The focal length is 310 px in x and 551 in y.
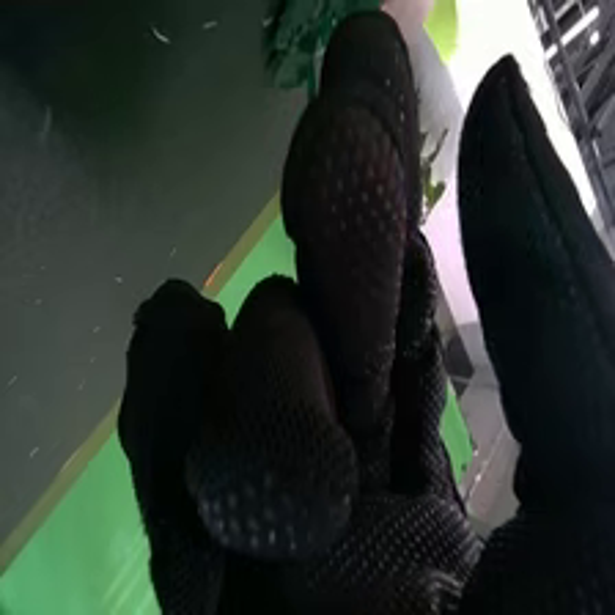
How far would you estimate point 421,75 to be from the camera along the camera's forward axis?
2401 millimetres

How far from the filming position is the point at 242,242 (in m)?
0.318

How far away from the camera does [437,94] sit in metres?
2.415

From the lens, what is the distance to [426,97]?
2.430 meters
